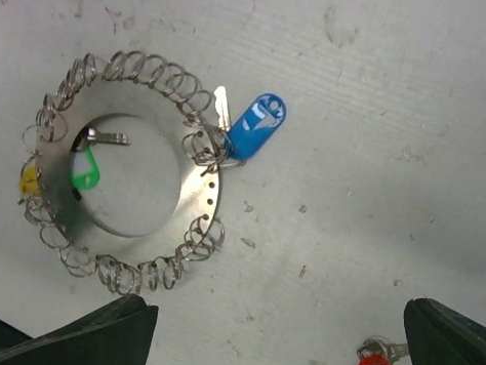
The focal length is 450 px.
To place the blue tag near (x=260, y=121) at the green tag near (x=85, y=178), which direction across the image would it travel, left or right? Left.
To place the green tag near (x=85, y=178) at the blue tag near (x=260, y=121), would a person move it down or up in the picture? Up.
